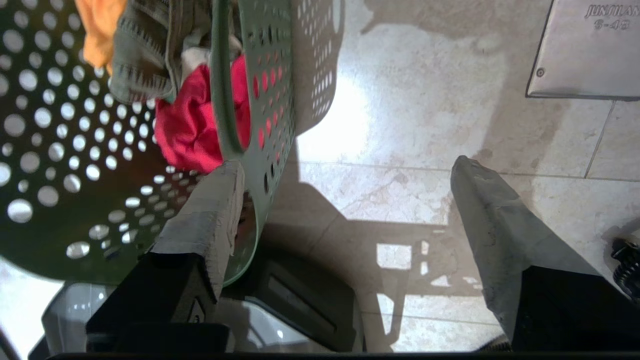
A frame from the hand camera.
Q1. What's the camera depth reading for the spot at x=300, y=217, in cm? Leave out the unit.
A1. 61.5

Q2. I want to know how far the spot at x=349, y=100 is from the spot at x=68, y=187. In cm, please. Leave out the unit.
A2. 39.5

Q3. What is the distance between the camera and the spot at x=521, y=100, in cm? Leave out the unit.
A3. 49.9

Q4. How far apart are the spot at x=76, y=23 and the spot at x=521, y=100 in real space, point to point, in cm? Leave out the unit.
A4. 61.4

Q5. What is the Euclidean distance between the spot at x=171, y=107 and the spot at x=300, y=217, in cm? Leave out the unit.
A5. 30.2

